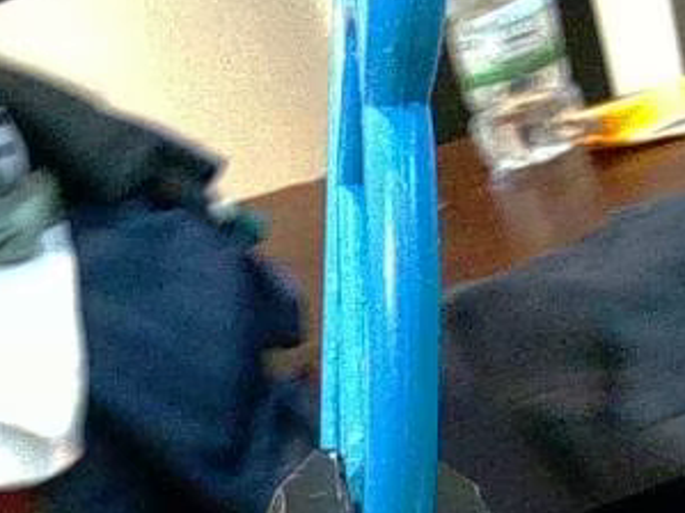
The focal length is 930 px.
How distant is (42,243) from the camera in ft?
1.25

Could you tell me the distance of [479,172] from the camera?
77.8 centimetres

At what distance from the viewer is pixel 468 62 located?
0.72 m

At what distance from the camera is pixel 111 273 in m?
0.39

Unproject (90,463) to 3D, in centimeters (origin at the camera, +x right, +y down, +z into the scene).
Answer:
(-9.0, 7.5, 32.5)

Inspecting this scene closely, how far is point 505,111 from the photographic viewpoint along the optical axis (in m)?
0.73

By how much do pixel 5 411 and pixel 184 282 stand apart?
0.391 ft

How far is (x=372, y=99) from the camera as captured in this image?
0.08 metres

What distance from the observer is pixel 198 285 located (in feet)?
1.35

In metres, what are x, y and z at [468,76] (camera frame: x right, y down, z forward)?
(0.096, -0.135, 0.730)

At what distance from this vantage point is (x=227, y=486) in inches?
13.92

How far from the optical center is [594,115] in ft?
2.55

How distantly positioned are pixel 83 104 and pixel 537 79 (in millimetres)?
405

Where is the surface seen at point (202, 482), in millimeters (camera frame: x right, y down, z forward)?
(-52, 85, 343)
